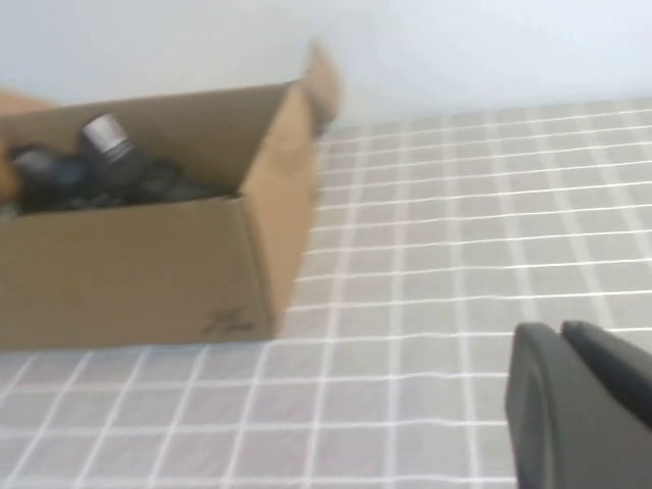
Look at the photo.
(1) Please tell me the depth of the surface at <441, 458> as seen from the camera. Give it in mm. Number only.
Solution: 357
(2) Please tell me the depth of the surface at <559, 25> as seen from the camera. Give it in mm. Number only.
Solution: 696
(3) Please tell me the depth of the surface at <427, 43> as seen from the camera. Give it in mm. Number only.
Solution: 723
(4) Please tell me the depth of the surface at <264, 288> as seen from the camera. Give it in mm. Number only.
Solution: 434
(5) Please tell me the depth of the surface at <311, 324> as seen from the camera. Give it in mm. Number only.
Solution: 473
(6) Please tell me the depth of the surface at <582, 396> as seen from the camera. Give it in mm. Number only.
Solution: 67
